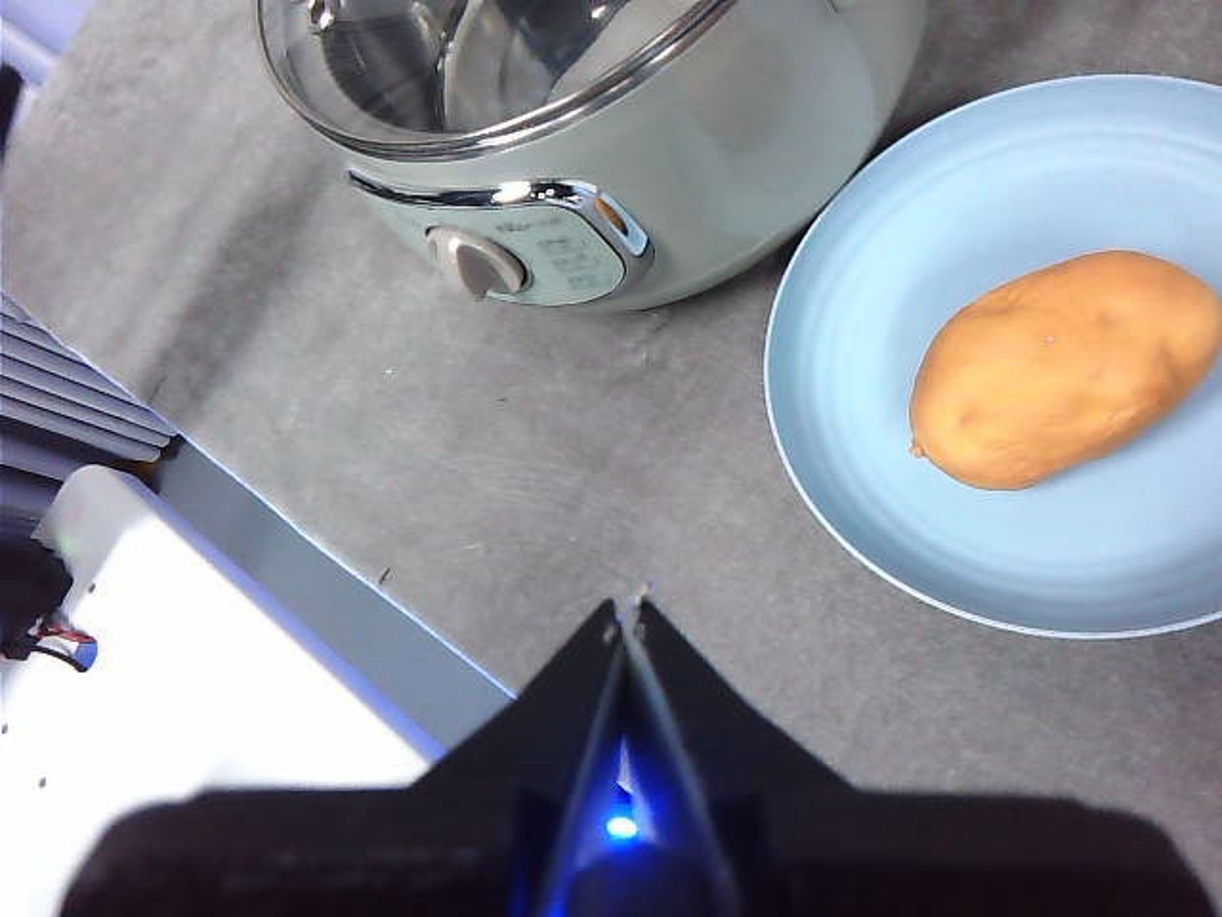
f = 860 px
| the potato at (1045, 373) depth value | 0.257 m |
| the knob at (468, 258) camera range | 0.315 m |
| width (the knob at (468, 258)) | 0.038 m |
